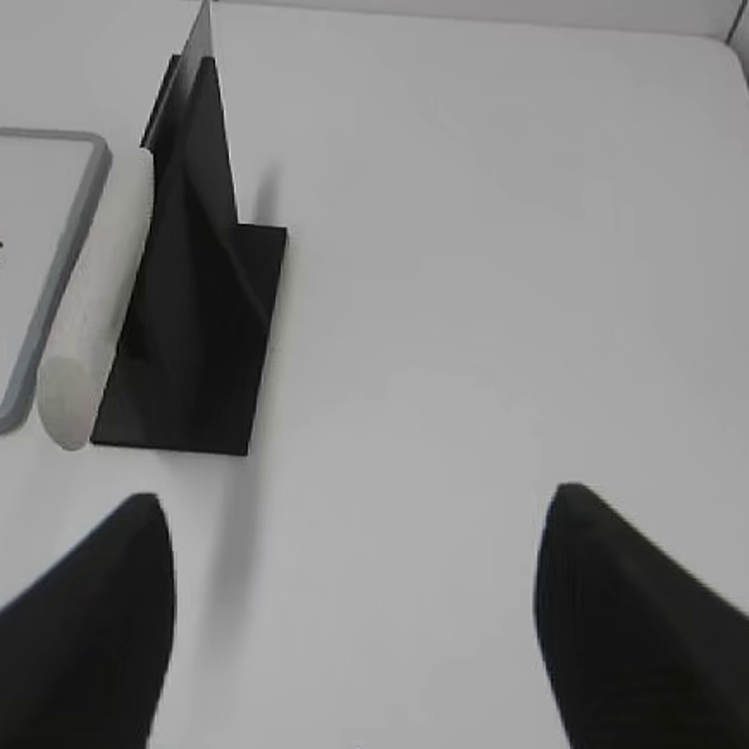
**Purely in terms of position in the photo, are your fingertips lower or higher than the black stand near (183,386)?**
lower

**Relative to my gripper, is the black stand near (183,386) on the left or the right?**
left

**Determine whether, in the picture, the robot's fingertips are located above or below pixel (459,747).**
above

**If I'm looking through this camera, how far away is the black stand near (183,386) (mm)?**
roughly 401 millimetres

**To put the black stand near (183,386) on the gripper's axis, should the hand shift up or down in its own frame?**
down

